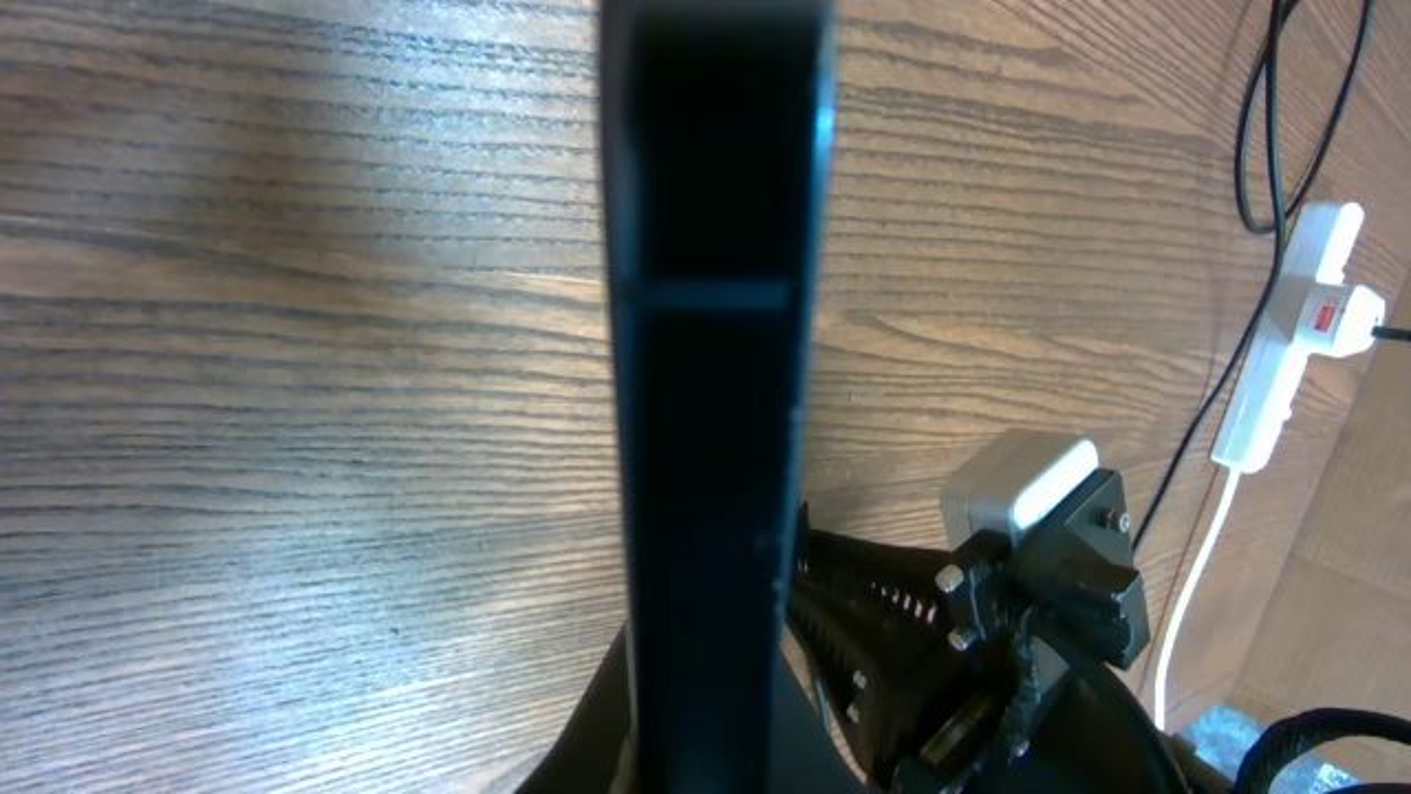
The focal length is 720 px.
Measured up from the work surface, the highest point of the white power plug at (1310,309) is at 2.2 in.
